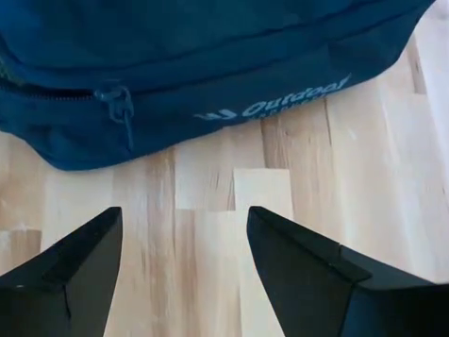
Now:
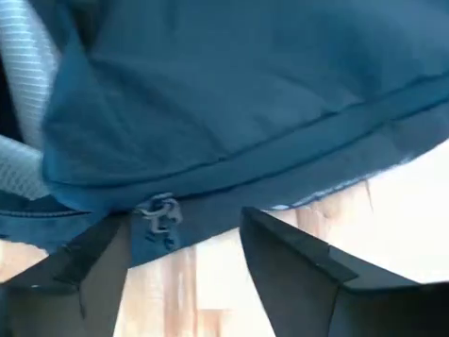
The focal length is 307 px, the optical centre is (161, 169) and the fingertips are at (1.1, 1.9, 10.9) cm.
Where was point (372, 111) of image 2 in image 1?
[311, 31]
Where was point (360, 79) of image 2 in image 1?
[302, 3]
